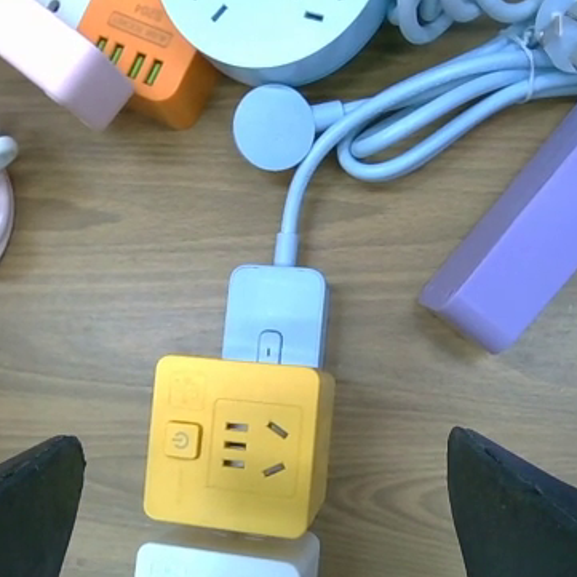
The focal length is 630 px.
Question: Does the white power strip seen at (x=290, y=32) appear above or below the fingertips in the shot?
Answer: Above.

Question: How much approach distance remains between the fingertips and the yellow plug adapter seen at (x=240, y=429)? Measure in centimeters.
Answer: 4.2 centimeters forward.

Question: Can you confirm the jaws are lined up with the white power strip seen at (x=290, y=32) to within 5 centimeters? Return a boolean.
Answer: true

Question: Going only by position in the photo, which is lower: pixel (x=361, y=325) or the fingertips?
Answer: The fingertips.

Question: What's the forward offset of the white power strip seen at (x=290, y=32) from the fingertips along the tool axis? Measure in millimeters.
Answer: 180 millimeters forward.

